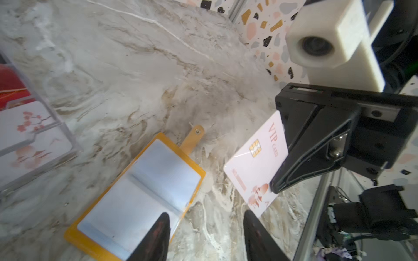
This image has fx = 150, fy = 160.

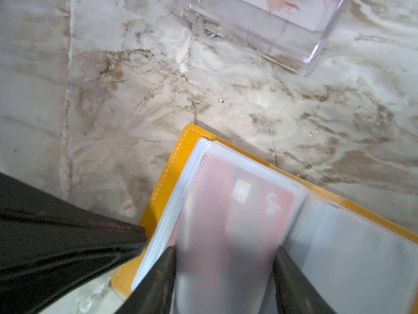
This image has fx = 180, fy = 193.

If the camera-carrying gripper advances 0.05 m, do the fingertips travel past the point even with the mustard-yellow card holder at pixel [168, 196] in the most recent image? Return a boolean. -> true
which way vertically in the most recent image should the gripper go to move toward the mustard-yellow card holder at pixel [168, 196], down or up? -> up
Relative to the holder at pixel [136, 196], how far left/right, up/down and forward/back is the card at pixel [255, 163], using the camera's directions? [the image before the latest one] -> right 0.125 m, then up 0.053 m, then back 0.082 m
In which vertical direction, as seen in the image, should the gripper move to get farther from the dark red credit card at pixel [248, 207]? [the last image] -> down
